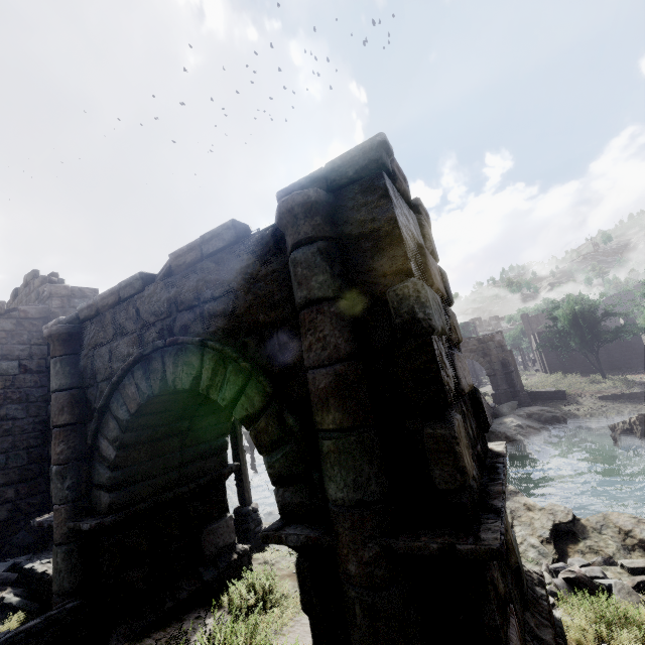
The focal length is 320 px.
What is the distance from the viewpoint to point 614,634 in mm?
4625

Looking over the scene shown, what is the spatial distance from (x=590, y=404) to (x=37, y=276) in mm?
34364

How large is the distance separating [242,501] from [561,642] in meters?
7.76

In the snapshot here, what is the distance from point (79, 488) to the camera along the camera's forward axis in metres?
5.55

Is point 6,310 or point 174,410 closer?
point 174,410

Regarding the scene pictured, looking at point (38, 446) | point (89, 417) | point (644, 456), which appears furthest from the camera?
point (644, 456)

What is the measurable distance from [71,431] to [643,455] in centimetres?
2507

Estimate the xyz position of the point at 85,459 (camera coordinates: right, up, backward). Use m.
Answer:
(-4.08, -2.35, -5.54)

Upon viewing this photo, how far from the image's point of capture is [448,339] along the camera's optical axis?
4266mm

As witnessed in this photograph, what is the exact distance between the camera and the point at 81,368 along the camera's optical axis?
19.6ft

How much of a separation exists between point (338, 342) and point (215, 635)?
4329 mm

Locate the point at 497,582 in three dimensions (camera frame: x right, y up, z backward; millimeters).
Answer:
(1576, -2339, -2906)

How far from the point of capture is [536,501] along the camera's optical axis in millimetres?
14016

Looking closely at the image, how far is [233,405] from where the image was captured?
13.2ft

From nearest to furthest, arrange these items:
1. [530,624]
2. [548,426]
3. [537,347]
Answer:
[530,624], [548,426], [537,347]

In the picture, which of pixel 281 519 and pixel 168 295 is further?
pixel 168 295

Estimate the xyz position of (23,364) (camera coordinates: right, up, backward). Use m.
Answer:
(-8.58, -1.20, -9.26)

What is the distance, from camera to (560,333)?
34.4m

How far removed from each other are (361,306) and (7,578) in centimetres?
961

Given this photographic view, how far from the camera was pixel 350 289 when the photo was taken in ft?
11.1

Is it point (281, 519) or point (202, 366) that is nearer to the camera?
point (281, 519)

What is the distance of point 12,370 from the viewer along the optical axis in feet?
29.5

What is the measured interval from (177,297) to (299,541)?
11.7ft
